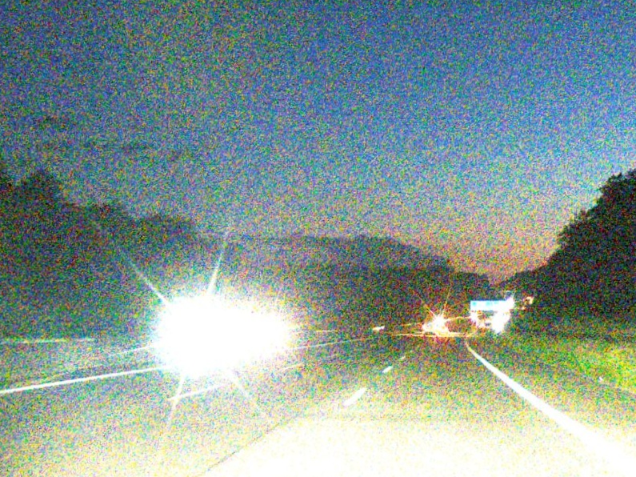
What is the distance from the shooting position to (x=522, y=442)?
1734cm

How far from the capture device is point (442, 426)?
1977 centimetres

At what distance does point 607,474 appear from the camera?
13435 mm

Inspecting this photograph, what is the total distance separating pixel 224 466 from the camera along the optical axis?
14.2 meters

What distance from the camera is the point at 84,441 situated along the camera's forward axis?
55.8 feet

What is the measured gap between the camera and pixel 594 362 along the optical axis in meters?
44.8

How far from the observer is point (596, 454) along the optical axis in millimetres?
15689

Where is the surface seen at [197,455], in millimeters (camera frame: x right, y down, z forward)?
(-1407, 2437, 15290)

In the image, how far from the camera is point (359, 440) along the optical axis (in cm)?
1737

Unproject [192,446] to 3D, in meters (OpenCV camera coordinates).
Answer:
(-1.58, 2.50, 16.48)

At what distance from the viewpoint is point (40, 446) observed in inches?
634

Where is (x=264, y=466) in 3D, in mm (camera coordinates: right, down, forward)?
(-590, 2390, 14238)
